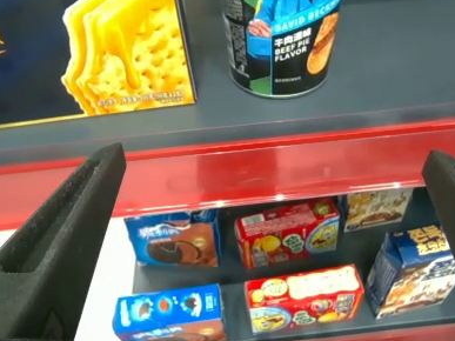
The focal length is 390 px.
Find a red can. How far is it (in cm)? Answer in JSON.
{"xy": [292, 232], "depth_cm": 60.4}
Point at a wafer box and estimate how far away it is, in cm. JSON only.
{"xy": [17, 46], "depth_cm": 22.6}
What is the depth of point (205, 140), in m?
0.26
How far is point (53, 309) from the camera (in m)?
0.08
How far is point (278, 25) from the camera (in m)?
0.23
